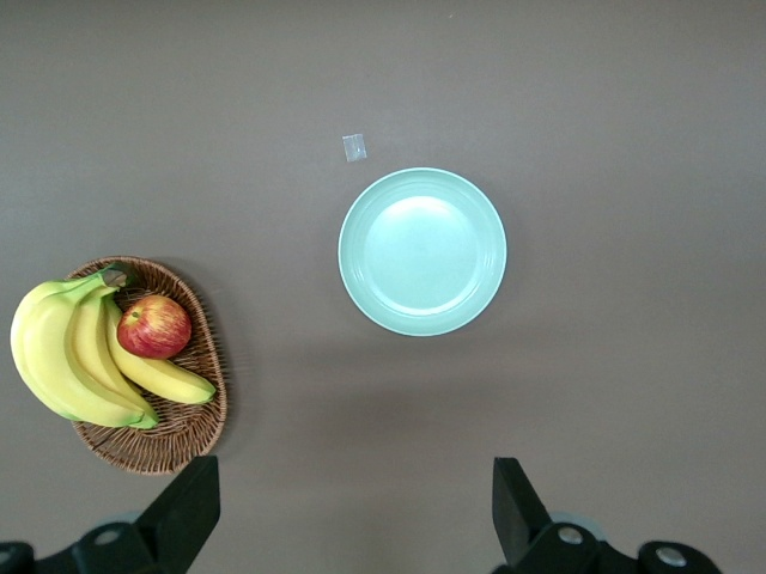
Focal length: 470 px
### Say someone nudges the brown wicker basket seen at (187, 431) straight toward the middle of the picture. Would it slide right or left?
right

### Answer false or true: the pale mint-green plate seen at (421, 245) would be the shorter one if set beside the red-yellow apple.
false

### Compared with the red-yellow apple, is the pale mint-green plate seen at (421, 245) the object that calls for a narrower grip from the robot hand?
no

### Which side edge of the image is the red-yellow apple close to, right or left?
left

